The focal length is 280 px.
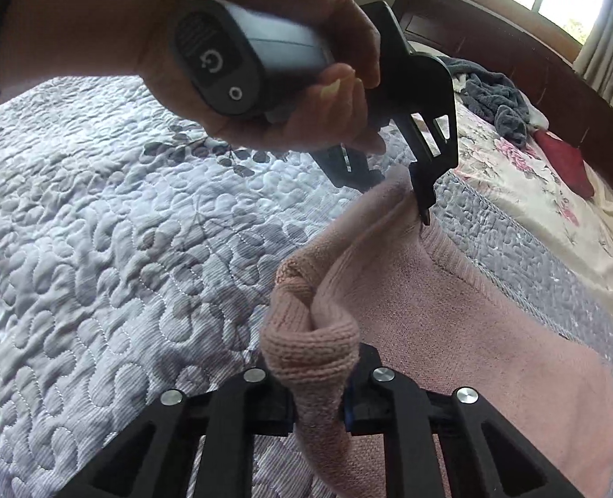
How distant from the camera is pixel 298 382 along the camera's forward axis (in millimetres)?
76

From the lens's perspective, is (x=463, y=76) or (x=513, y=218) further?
(x=463, y=76)

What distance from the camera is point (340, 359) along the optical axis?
0.260ft

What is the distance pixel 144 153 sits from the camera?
24.9cm

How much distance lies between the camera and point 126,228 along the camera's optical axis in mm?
190

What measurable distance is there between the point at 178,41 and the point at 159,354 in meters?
0.159

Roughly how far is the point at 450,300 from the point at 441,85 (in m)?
0.174

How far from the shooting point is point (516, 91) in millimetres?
810

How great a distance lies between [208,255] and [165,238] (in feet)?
0.130

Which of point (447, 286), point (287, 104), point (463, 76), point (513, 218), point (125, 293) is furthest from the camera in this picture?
point (463, 76)

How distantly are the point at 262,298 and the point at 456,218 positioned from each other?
12.36 inches

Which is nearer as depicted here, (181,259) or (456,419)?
(456,419)

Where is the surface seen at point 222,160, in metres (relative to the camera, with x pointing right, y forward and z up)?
(-0.092, 0.279, 0.097)

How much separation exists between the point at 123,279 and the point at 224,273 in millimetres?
78

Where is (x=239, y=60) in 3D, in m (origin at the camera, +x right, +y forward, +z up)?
(-0.020, 0.066, 0.056)

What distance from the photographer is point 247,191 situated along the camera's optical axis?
262 mm

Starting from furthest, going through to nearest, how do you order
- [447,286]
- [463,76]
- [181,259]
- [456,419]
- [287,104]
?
1. [463,76]
2. [447,286]
3. [181,259]
4. [287,104]
5. [456,419]

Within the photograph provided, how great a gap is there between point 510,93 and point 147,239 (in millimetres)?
1339

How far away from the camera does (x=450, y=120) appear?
157mm

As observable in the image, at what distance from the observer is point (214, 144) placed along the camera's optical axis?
28.8 centimetres

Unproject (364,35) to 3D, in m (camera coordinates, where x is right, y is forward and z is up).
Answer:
(0.027, 0.100, 0.103)

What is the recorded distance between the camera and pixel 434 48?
1146 mm

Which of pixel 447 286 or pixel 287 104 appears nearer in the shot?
pixel 287 104
